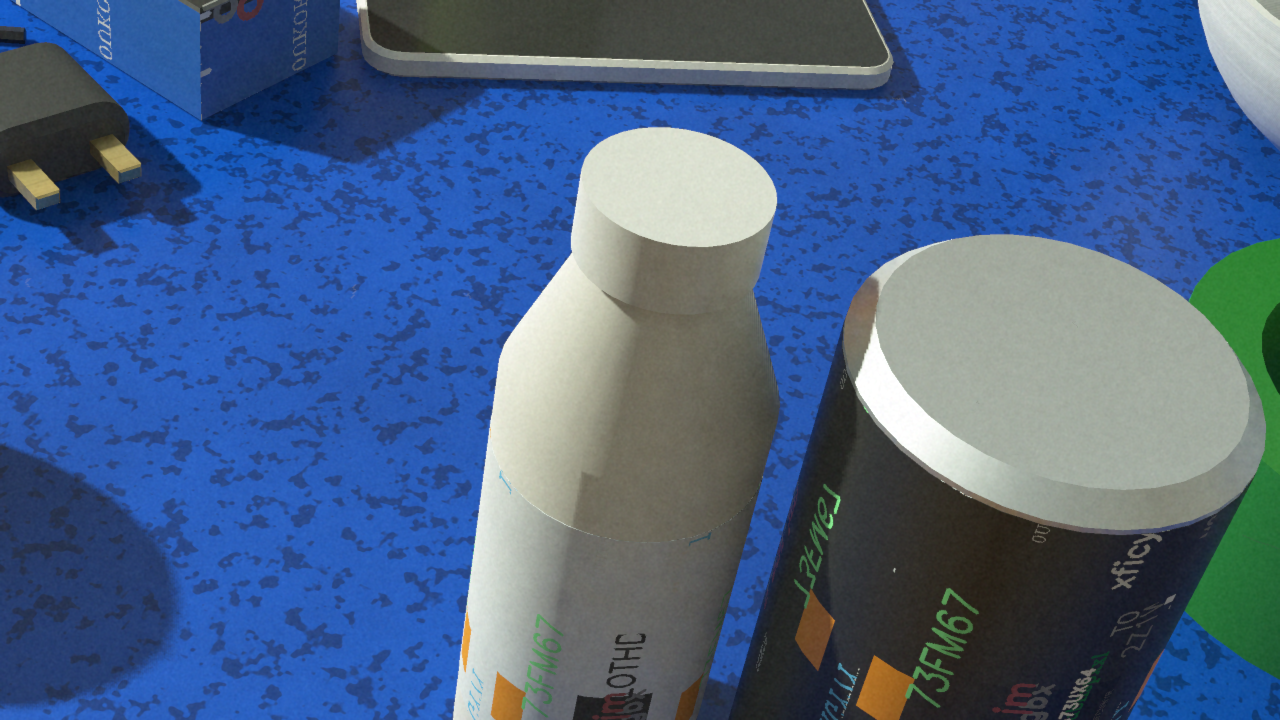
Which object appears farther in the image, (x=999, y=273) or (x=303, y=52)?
(x=303, y=52)

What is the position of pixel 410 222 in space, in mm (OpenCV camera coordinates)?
(-60, -36, 477)

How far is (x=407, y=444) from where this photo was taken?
41.7 centimetres

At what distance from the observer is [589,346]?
0.28 metres

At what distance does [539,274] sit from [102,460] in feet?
0.40

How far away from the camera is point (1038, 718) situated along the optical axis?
0.29 meters

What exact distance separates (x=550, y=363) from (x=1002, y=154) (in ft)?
0.95

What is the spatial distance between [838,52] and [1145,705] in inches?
9.44

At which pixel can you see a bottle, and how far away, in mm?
(626, 444), 285 mm

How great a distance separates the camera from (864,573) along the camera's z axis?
0.28m

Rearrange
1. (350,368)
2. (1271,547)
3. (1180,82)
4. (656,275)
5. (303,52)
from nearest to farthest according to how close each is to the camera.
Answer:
(656,275)
(1271,547)
(350,368)
(303,52)
(1180,82)

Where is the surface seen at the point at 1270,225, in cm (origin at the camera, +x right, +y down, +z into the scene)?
(18.4, -3.9, 53.6)

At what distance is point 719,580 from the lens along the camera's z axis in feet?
1.03

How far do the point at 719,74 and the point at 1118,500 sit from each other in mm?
307

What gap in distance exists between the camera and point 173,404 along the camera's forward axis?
415 mm

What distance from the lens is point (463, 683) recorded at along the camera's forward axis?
1.134ft

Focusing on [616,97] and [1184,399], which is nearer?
[1184,399]

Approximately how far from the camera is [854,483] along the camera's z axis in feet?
0.91
